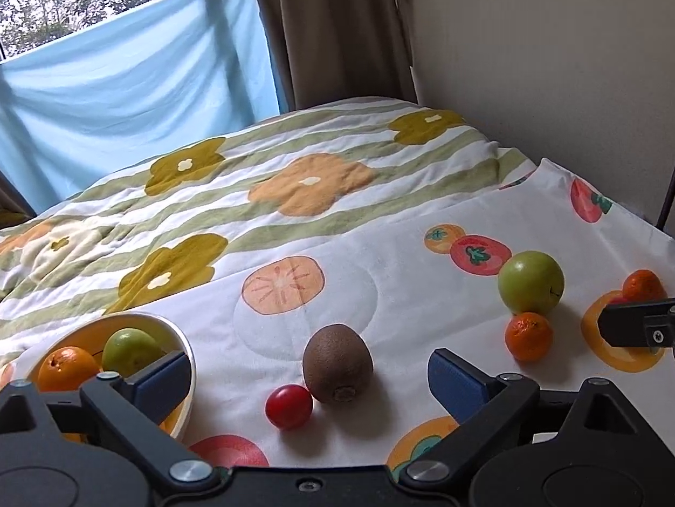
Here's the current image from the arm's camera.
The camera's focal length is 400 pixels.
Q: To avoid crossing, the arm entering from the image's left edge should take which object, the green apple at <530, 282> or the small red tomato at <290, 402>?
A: the small red tomato
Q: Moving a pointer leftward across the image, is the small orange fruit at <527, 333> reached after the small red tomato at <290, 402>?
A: no
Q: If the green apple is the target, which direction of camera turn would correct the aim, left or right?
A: right
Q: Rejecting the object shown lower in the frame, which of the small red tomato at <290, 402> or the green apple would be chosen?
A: the green apple
